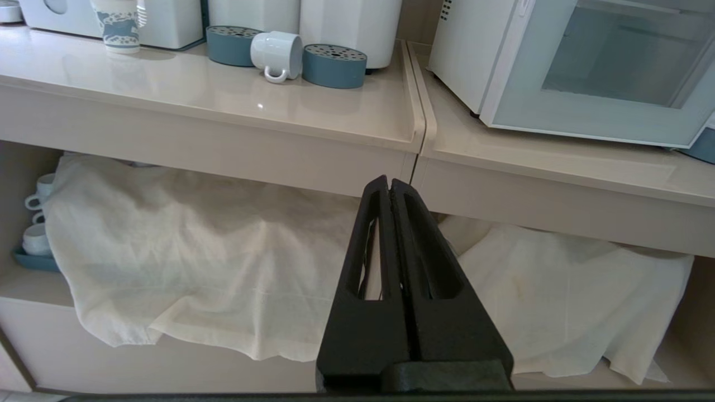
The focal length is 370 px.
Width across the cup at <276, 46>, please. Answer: 8.7 centimetres
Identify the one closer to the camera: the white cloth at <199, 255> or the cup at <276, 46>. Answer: The cup
